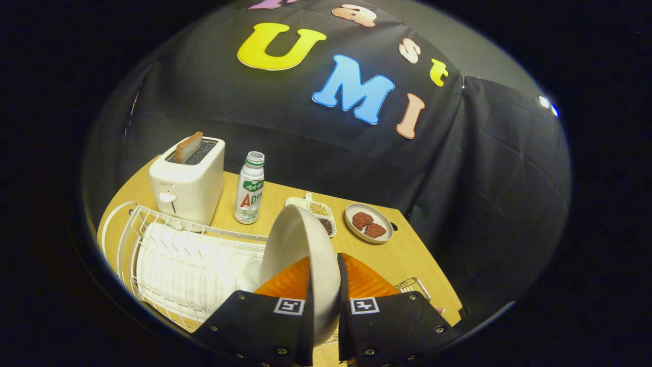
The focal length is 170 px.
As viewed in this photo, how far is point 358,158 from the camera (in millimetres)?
819

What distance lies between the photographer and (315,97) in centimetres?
57.9

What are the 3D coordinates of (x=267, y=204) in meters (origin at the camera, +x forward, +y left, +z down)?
(0.479, 0.189, 0.048)

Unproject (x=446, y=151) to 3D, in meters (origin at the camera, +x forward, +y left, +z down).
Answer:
(0.876, -0.769, -0.297)

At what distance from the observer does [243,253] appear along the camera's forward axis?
28.4 cm

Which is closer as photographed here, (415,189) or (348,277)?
(348,277)

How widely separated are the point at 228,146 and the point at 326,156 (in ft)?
1.453

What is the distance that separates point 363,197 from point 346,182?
6.90 inches

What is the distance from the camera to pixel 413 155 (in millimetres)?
919

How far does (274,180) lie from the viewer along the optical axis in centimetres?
74.5

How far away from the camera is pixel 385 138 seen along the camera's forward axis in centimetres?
79.9

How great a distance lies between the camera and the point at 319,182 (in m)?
0.829

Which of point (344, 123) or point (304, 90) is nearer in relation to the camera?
point (304, 90)

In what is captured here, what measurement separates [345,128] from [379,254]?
606 mm

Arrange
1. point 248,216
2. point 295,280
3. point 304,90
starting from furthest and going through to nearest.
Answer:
point 304,90
point 248,216
point 295,280

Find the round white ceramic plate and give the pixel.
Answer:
(300, 255)

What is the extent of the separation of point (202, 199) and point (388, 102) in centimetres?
85.9

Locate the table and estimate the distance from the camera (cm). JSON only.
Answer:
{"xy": [407, 255], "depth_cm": 51.1}

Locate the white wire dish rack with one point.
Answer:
[193,265]

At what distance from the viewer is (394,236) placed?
59.7 centimetres
